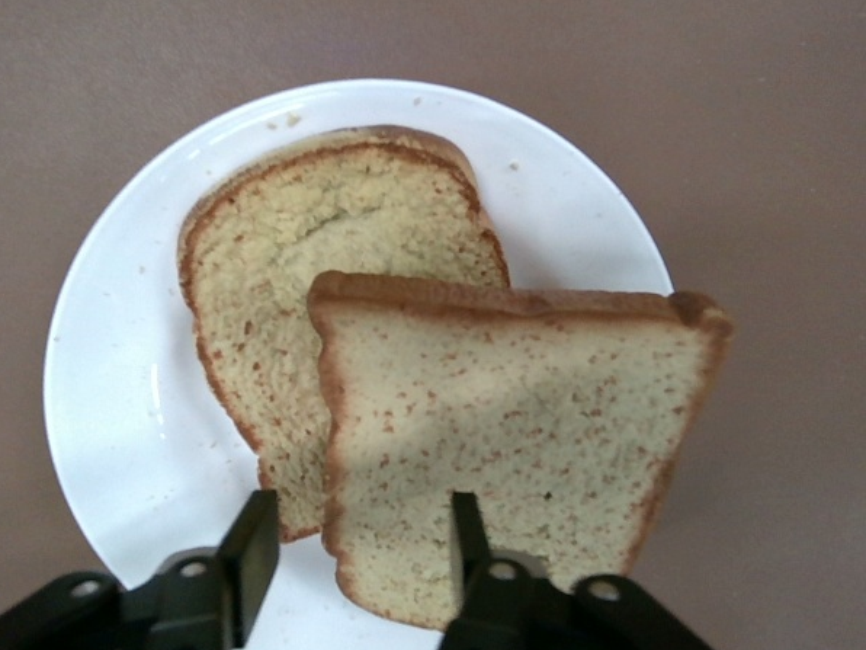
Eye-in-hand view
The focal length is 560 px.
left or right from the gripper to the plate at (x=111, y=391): Left.
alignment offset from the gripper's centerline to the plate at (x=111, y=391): 8.9 cm left / 3.2 cm up.
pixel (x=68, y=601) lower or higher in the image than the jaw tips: Lower.
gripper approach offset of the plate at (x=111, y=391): 3.1 cm.
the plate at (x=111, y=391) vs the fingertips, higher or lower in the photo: Higher.
